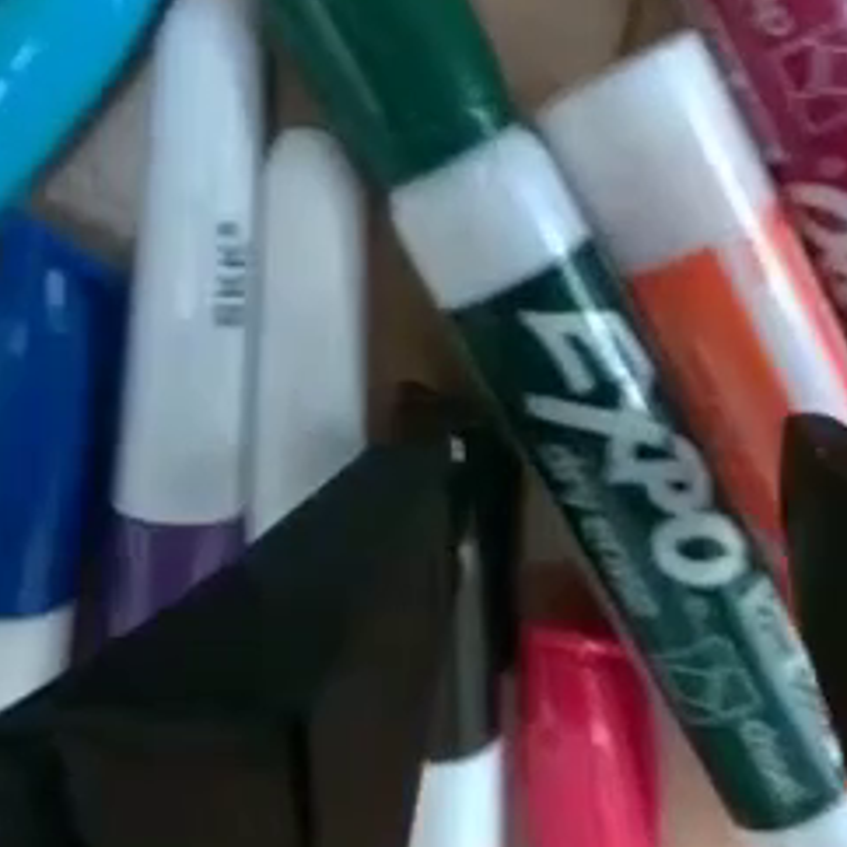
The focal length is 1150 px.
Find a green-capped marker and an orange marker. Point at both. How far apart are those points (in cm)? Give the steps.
Green-capped marker: pixel (369, 12), depth ≈ 9.8 cm
Orange marker: pixel (649, 138), depth ≈ 10.2 cm
Offset across the image ≈ 2.6 cm
Depth offset = 10.2 - 9.8 = 0.4 cm
Distance = √(offset across the image² + depth offset²) = √(2.6² + 0.4²) = 2.6 cm
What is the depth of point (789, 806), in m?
0.110
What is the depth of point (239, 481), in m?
0.111
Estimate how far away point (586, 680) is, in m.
0.115
